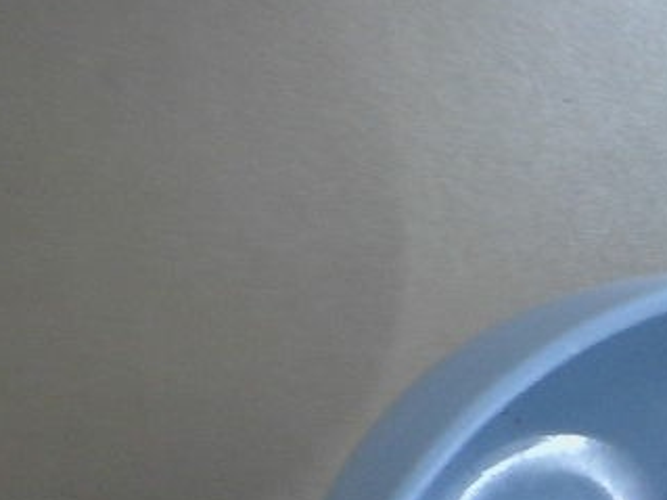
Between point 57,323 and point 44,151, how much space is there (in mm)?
40

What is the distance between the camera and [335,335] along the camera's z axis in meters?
0.255

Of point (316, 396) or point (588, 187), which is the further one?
point (588, 187)

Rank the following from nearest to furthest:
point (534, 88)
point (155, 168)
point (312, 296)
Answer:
1. point (155, 168)
2. point (312, 296)
3. point (534, 88)

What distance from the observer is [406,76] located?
0.252 meters

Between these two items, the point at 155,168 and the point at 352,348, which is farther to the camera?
the point at 352,348

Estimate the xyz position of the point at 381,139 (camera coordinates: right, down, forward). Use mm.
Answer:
(12, -29, 252)

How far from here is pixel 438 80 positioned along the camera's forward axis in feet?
0.844

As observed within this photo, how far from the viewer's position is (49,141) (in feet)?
0.693

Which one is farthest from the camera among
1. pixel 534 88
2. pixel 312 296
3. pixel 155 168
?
pixel 534 88

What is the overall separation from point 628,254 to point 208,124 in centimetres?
13.8

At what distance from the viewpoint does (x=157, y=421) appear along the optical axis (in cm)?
23.5

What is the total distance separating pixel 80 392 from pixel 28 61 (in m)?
0.077

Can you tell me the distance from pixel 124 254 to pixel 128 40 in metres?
0.050

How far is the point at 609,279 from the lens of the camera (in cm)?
29.7

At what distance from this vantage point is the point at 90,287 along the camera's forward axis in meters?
0.222

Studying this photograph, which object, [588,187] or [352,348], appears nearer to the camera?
[352,348]

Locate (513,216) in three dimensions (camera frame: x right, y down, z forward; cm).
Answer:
(4.9, -1.0, 27.6)

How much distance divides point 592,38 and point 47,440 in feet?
0.595

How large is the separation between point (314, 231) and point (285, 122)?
0.029 metres

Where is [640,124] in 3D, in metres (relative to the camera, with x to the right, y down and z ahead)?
(0.088, -0.037, 0.293)

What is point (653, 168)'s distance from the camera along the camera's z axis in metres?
0.298

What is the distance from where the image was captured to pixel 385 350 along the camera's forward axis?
263mm
